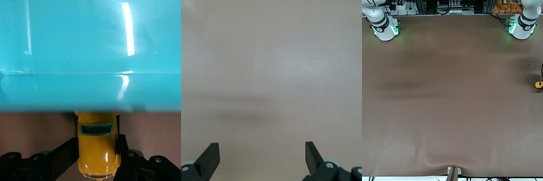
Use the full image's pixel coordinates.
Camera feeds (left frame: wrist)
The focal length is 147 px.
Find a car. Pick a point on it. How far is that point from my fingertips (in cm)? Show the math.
Where the fingertips would meet: pixel (97, 147), depth ≈ 16.4 cm
Car: pixel (97, 158), depth ≈ 12.4 cm
Forward = object depth - fingertip depth = 12.4 - 16.4 = -4.0 cm
Right of the fingertips ≈ 0.2 cm
Down from the fingertips ≈ -0.6 cm
Distance = √(forward² + right² + down²) = √((-4.0)² + 0.2² + (-0.6)²) = 4.0 cm
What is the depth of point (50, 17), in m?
0.15
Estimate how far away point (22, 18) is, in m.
0.15
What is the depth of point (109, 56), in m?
0.16
